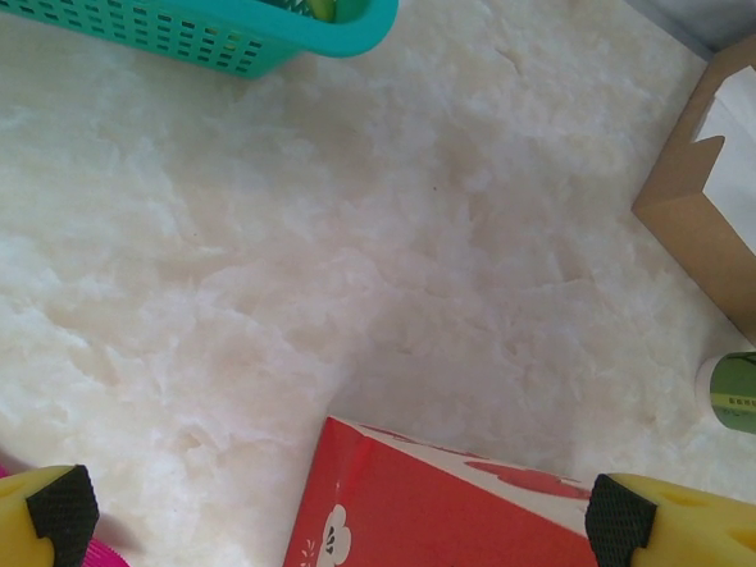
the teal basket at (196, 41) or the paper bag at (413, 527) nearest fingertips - The paper bag
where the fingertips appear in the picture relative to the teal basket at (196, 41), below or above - Below
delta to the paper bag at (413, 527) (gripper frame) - Right: 2.8 centimeters, down: 8.8 centimeters and forward: 6.8 centimeters
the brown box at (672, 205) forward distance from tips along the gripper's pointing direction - 32.0 centimeters
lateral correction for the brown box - Right
